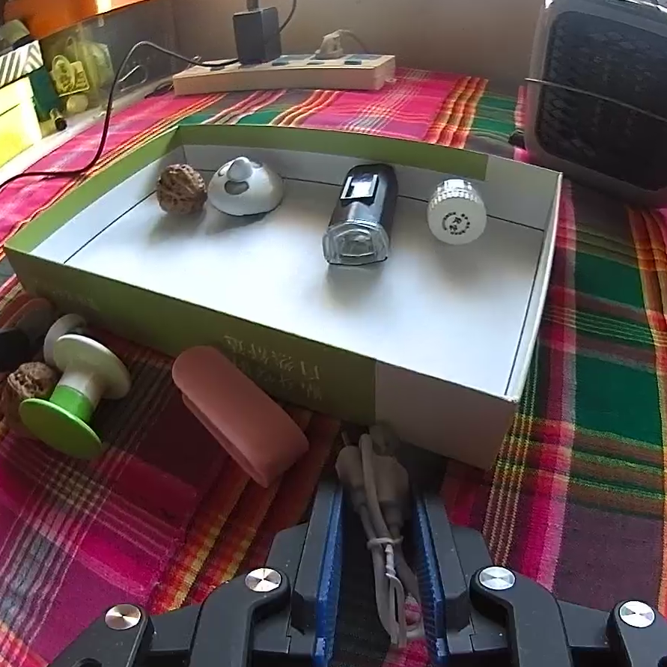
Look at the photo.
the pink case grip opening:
0.8 inches
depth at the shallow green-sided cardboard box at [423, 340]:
6.7 inches
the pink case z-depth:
5.0 inches
